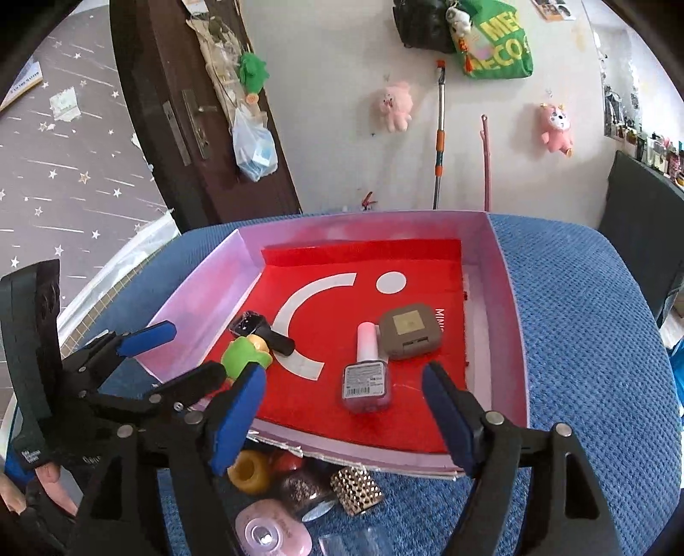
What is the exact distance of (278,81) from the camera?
3.280 ft

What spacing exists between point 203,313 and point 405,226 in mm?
257

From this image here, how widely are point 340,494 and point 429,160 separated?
51.93 inches

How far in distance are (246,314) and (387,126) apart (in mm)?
1121

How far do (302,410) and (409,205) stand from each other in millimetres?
1324

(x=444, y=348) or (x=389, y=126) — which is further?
(x=389, y=126)

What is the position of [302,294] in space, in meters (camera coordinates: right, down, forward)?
(-0.047, -0.004, 0.303)

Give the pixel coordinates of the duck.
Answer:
[243,359]

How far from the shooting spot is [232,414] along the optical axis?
0.075m

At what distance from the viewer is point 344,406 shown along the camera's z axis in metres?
0.190

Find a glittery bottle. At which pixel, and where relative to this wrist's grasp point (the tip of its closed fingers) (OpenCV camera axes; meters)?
(299, 491), offset (-0.028, 0.082, -0.002)

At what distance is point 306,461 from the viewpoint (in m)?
0.151

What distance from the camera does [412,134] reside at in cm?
103.4

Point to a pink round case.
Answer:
[273, 534]

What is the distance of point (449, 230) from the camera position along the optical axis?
25.4 cm

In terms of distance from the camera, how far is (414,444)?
0.504 ft

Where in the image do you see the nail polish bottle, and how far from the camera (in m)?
(367, 377), 0.183 m

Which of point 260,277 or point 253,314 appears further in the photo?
point 260,277

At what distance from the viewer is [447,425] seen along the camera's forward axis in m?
0.075

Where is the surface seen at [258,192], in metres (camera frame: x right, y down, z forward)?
(-0.365, -0.457, 1.039)
